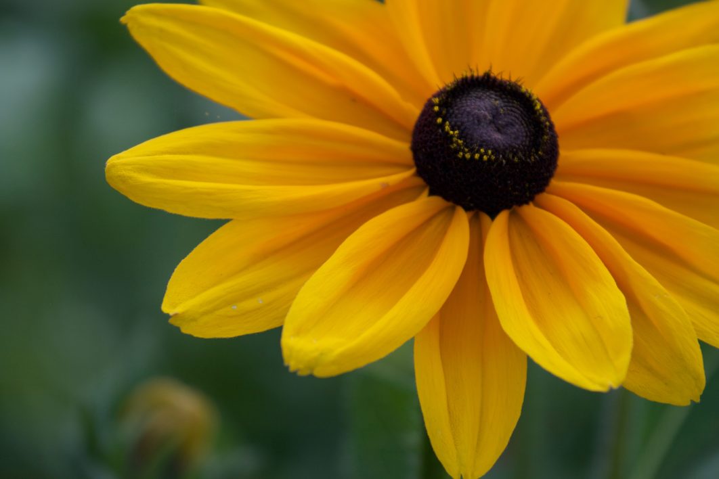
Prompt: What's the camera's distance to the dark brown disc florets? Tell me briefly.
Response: Roughly 15.3 centimeters from the viewpoint.

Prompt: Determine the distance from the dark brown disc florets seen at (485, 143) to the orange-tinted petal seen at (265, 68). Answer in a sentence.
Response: I'd say 2.6 centimeters.

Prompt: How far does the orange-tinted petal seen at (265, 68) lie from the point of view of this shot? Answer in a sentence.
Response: I'd estimate 16.0 centimeters.

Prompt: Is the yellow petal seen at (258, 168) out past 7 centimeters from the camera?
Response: yes

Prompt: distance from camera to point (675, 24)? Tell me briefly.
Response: Close to 16.4 centimeters.

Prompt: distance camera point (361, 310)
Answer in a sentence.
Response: It's roughly 14.5 centimeters from the lens.

